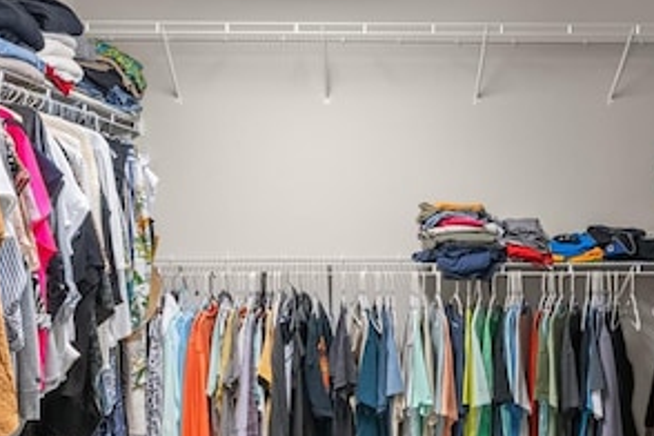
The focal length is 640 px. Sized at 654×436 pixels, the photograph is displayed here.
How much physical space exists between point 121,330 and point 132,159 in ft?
2.23

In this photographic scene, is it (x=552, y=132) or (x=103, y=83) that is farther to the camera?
(x=552, y=132)

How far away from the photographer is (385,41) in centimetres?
320

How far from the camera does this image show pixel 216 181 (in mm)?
3324

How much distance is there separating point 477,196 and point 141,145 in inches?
68.7

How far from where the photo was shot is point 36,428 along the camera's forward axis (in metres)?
2.11

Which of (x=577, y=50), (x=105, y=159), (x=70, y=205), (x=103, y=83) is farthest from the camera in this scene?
(x=577, y=50)

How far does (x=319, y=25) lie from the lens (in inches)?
120

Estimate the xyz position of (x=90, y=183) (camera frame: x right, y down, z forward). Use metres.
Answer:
(-0.74, -0.11, 2.06)

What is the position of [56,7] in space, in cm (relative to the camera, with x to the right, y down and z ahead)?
(-98, -77, 237)

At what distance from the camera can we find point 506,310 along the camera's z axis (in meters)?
2.85

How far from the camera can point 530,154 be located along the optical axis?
3.24 m

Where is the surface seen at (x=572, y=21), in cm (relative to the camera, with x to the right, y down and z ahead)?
(127, -102, 318)

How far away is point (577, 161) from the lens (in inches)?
127

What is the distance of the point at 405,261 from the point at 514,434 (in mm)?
923

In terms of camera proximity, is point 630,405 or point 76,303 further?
point 630,405

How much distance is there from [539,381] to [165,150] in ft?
6.96

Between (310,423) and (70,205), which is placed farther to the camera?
(310,423)

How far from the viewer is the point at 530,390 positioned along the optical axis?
2.82 metres

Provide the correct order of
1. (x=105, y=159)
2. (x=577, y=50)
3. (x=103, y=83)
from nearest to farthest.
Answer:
(x=105, y=159)
(x=103, y=83)
(x=577, y=50)

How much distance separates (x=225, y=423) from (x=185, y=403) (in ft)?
0.61

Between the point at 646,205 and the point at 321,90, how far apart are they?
1784mm

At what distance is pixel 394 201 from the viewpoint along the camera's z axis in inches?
129
